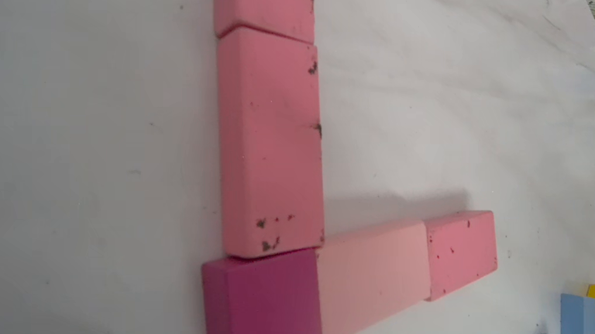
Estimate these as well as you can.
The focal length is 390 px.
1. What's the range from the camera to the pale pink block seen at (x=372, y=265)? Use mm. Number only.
139
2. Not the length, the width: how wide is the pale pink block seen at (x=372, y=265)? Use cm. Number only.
3
